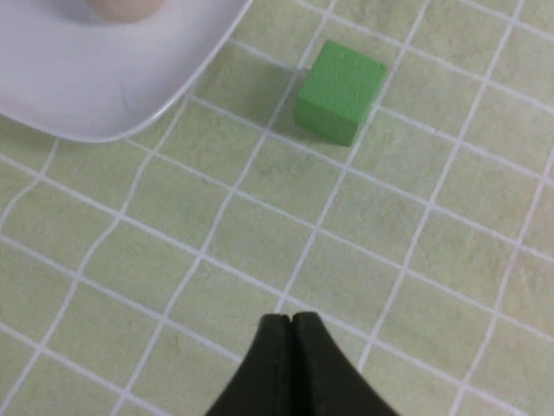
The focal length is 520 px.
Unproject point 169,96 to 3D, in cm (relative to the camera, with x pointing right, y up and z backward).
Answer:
(-5.8, 6.0, -28.1)

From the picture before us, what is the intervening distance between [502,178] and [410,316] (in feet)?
0.300

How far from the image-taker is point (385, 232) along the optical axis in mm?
281

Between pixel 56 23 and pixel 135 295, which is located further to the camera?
pixel 56 23

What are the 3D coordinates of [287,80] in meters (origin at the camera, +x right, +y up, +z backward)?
(0.006, 0.074, -0.307)

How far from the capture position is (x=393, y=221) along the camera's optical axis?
0.929 feet

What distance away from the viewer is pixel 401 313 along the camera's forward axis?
269mm

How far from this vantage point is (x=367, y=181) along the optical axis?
0.290 m

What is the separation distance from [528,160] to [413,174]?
62 millimetres

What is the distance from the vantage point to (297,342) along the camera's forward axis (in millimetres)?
98

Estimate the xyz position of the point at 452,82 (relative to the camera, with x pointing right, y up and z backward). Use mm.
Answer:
(100, 72, -304)

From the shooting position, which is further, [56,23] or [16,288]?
[56,23]

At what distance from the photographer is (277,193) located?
28.9cm

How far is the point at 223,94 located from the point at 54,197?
4.39 inches

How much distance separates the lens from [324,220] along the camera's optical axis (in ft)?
0.932

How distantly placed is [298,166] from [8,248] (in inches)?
6.49

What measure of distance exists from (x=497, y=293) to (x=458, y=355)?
38 mm

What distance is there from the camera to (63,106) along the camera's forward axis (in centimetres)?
29.5

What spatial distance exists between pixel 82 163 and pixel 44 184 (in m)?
0.024

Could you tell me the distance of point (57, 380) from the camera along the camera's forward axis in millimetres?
265

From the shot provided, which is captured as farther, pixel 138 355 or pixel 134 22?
pixel 134 22
